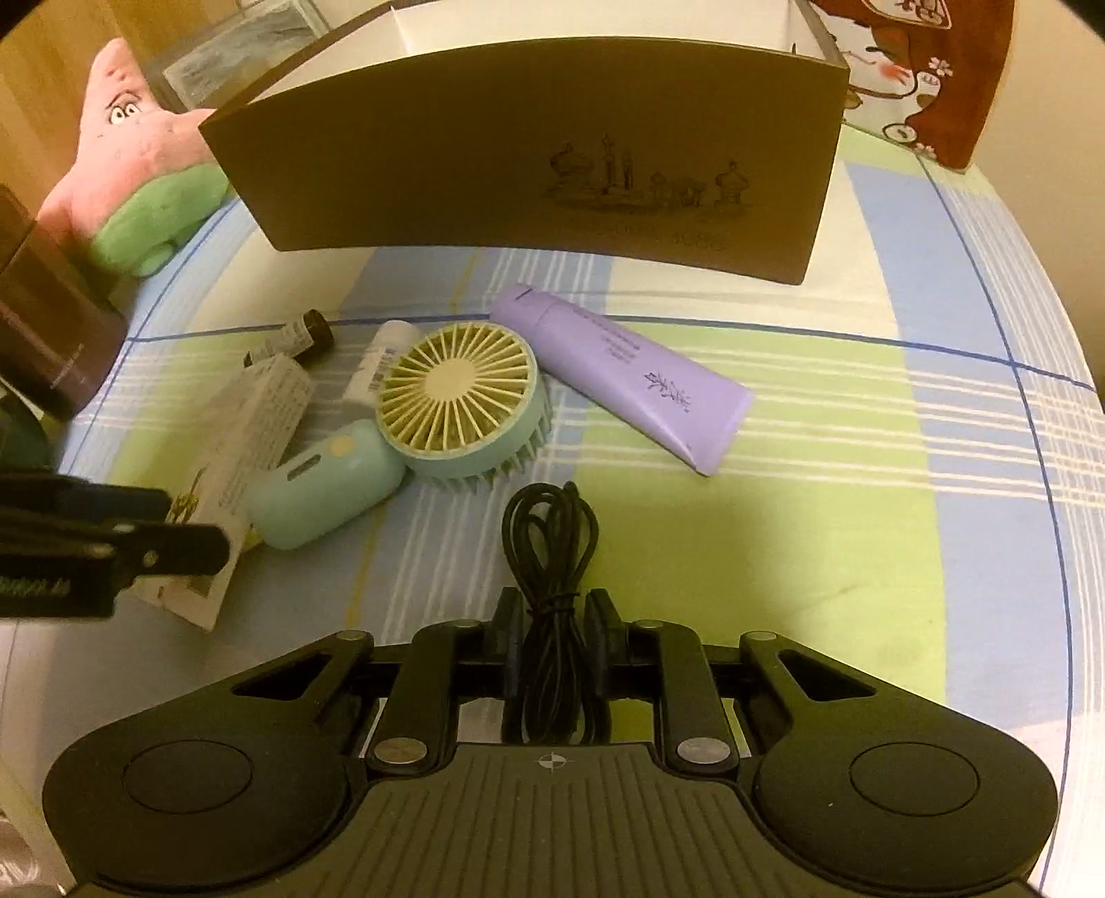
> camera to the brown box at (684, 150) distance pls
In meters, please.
0.175
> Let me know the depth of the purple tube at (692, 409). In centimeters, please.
19.2
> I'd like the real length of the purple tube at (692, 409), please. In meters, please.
0.110
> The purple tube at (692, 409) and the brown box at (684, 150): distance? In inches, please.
4.3
